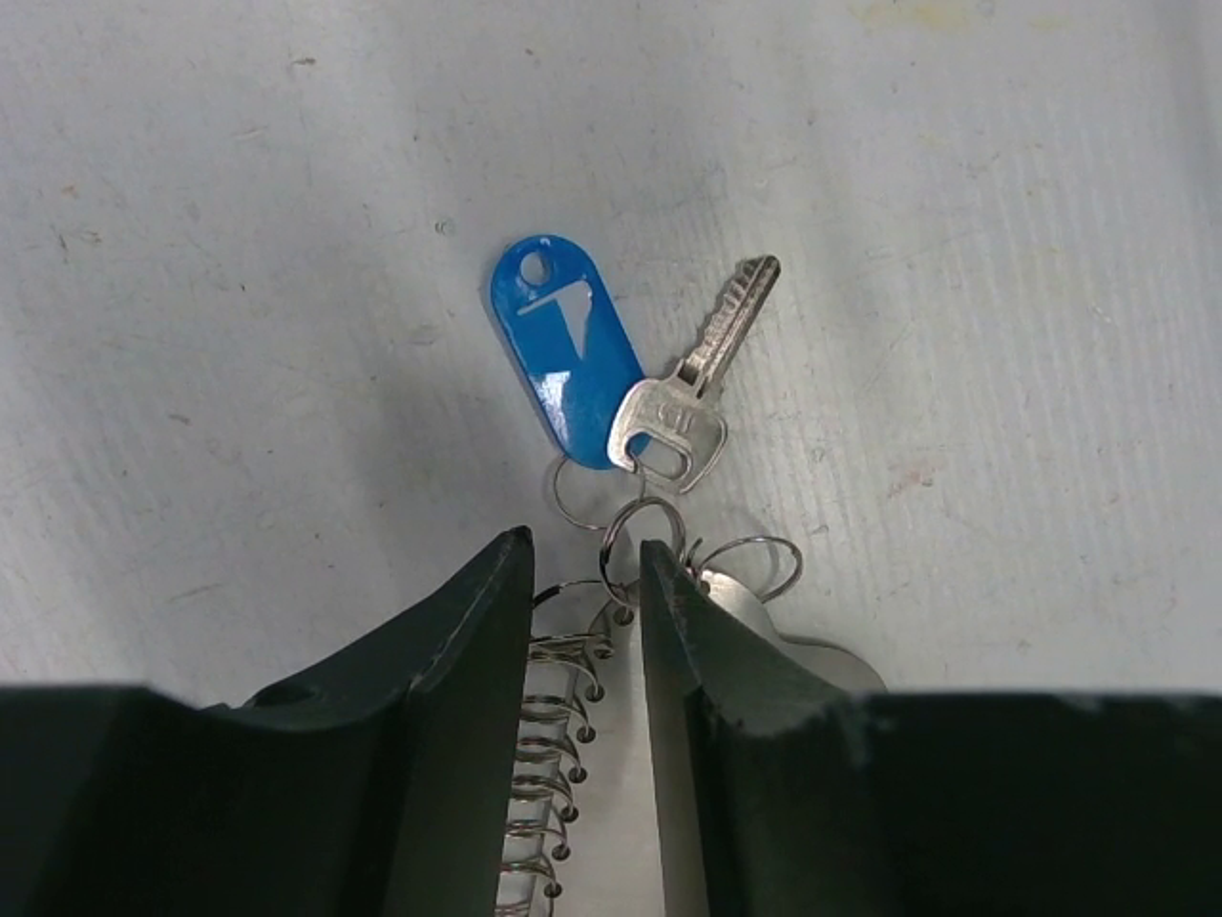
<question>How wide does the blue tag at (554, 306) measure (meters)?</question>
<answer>approx. 0.022m</answer>
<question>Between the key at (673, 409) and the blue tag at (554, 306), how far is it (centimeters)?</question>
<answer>approx. 3.3cm</answer>
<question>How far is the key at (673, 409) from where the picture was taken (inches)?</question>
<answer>approx. 6.3in</answer>
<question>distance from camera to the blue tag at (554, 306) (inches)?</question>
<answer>approx. 6.0in</answer>
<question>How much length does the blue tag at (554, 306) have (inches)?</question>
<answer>approx. 1.6in</answer>
